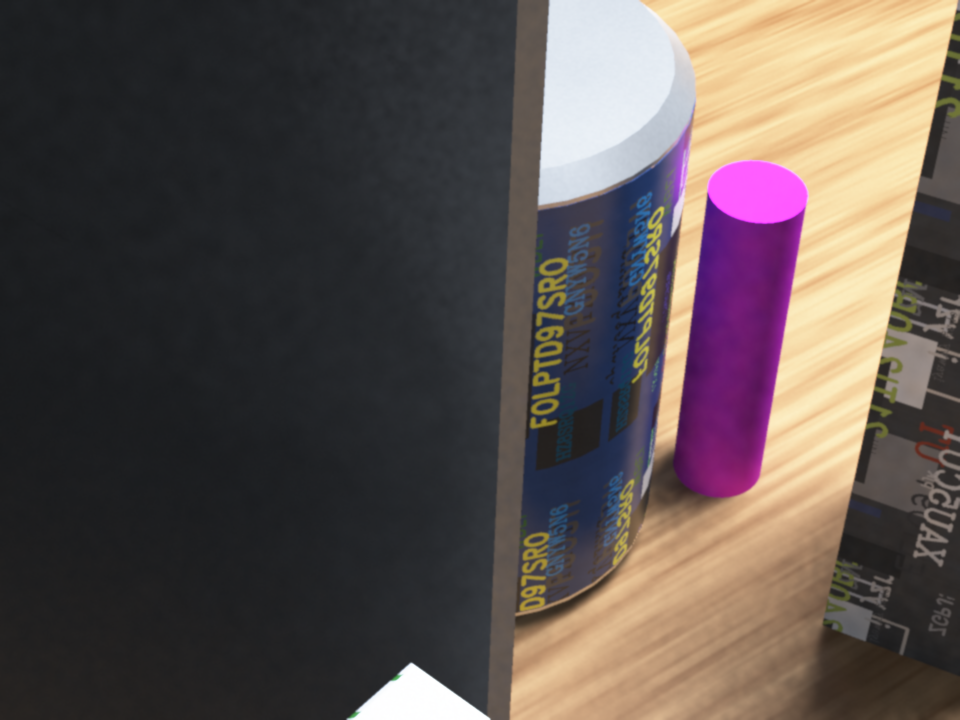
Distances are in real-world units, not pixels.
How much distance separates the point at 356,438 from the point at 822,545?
0.792ft

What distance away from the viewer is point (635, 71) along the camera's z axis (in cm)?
34.5

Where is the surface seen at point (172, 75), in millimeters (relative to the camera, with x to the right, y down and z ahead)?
(-25, -24, 168)

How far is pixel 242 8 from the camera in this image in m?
0.161

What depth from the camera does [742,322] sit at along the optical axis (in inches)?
15.35

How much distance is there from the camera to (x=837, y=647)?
395mm

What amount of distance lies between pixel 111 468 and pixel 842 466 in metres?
0.253

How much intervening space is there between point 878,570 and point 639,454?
50mm

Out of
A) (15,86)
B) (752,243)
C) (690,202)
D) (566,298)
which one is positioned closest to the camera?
(15,86)

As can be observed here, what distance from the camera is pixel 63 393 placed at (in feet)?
0.658

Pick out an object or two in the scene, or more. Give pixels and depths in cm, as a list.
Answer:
- cylinder (737,325): 39.1 cm

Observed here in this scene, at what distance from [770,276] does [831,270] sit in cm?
9.9

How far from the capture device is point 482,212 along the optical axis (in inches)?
6.52

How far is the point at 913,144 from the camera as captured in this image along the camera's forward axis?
20.25 inches

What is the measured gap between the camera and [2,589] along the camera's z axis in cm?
22.7

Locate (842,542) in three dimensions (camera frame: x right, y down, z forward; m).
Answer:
(0.068, 0.034, 0.381)

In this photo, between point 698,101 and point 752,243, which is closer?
point 752,243

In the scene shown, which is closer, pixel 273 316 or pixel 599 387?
pixel 273 316
